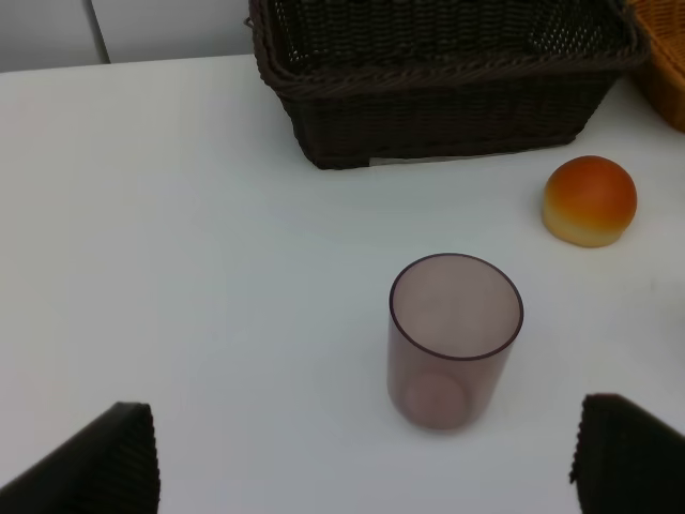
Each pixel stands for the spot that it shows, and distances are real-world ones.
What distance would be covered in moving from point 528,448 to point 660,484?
1.000 ft

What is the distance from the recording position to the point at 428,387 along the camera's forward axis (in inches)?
13.73

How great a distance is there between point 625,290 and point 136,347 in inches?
13.21

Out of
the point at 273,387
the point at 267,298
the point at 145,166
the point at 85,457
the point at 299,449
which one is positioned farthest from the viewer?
the point at 145,166

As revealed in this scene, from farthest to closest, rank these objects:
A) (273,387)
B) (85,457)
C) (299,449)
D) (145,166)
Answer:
(145,166) > (273,387) > (299,449) > (85,457)

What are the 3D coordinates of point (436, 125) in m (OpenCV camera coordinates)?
(0.073, -0.099, 0.505)

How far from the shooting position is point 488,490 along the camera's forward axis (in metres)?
0.368

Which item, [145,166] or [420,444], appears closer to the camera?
[420,444]

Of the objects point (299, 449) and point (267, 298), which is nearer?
point (299, 449)

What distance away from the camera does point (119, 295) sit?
45.6cm

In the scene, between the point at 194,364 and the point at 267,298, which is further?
the point at 267,298

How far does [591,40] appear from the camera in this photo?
21.50 inches

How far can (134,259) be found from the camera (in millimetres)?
477

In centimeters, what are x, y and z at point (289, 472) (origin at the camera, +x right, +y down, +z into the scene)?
(-3.0, 12.5, 37.5)

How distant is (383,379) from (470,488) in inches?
3.24

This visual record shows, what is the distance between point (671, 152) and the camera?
0.550 m

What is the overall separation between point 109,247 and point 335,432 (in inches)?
8.73

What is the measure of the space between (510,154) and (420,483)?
0.295 meters

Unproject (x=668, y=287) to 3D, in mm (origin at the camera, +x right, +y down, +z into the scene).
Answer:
(229, 23, 460)

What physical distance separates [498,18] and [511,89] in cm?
17.9

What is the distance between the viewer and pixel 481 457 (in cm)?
38.1

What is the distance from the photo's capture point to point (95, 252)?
0.481m

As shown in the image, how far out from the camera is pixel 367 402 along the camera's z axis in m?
0.403
